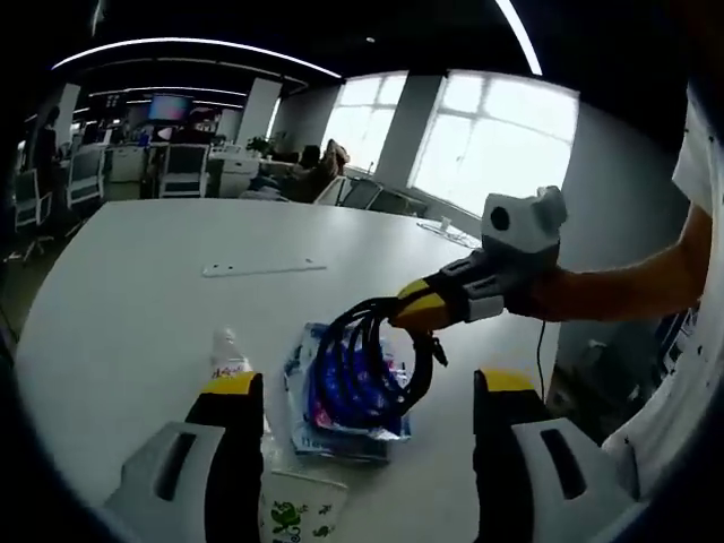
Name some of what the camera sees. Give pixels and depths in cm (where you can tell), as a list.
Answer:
- counter [170,294]: 30.1 cm
- black cable coil [373,362]
- white table [136,306]
- power strip [264,268]: 47.6 cm
- bottle [243,390]: 7.8 cm
- blue packet [345,423]: 20.6 cm

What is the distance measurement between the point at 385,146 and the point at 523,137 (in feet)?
6.230

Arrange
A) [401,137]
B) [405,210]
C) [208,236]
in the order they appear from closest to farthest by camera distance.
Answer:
[208,236]
[405,210]
[401,137]

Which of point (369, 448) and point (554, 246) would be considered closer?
point (554, 246)

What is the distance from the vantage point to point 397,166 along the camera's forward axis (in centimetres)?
295.5

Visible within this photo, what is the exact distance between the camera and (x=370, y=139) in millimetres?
3384

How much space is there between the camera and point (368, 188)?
1.560m

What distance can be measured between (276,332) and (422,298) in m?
0.239

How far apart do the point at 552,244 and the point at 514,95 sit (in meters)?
2.865

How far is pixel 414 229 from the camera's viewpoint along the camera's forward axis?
1325 millimetres

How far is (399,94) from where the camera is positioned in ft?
9.473

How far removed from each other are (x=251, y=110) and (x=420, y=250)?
5758mm

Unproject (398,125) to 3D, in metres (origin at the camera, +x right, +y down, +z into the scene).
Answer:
(0.420, -2.005, 2.860)

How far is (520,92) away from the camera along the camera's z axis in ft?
5.472

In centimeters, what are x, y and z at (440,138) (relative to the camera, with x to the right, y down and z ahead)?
(88.7, -160.9, 252.3)

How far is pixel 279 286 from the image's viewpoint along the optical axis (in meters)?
0.443

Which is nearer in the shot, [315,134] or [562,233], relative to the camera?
[562,233]

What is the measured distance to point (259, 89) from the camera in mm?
4037
